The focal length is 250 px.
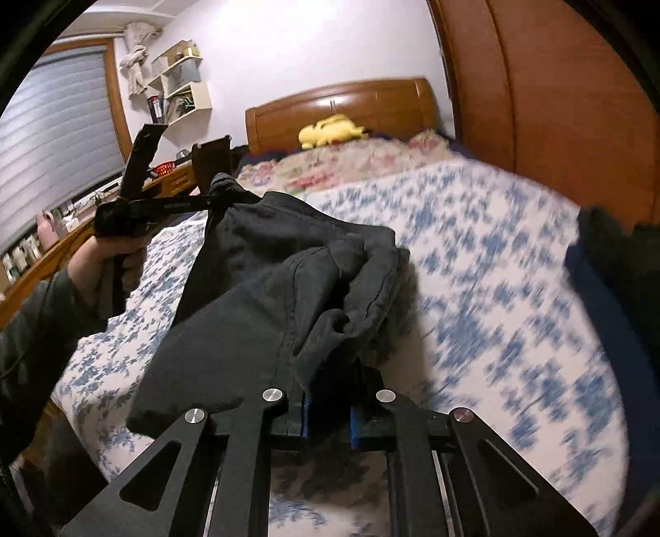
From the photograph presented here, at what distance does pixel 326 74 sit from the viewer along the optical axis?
1638 mm

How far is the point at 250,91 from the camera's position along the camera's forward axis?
1.790 meters

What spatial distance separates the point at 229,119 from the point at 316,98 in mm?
854

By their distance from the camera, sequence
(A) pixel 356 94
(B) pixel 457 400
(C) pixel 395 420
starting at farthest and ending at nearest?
1. (A) pixel 356 94
2. (B) pixel 457 400
3. (C) pixel 395 420

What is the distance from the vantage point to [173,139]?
1.925 meters

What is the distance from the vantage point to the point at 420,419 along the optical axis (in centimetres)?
6.3

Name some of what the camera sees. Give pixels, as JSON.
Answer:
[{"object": "large black garment", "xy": [256, 298]}]

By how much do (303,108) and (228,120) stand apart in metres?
0.750

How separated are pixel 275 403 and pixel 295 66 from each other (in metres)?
2.381

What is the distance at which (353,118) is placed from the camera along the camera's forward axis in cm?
173.8

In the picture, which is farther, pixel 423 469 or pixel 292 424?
pixel 292 424

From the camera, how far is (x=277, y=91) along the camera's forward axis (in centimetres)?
176.6

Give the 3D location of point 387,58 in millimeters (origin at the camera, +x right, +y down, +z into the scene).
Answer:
(478, -1707, 1468)

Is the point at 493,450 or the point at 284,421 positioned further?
the point at 284,421

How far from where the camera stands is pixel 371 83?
1.590 m

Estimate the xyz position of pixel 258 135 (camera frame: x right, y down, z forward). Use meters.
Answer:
(-0.601, -1.178, 1.930)

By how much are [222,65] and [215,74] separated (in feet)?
0.404

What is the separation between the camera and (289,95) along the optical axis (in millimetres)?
1762
